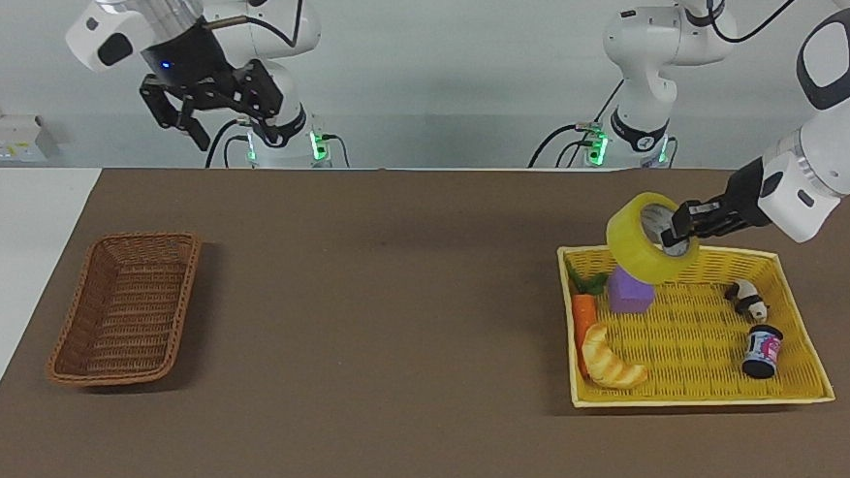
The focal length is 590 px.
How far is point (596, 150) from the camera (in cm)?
142.1
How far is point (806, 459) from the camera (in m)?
0.895
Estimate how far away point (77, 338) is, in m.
0.951
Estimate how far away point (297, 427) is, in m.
0.914
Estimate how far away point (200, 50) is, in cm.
59.9
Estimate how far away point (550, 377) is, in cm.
96.7
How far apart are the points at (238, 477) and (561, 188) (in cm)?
80.2
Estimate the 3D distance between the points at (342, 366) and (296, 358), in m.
0.081
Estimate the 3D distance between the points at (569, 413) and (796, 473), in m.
0.339
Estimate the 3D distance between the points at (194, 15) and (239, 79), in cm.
8.3
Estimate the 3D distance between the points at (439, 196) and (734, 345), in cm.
60.6
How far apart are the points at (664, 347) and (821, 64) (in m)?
0.516
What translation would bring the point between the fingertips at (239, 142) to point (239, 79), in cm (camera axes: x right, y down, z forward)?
2.9, -4.8, -8.3
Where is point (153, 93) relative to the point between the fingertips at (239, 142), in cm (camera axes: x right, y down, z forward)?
-7.2, -3.8, -6.9
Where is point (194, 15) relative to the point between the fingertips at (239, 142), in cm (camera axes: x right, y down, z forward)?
0.9, -8.7, -15.4
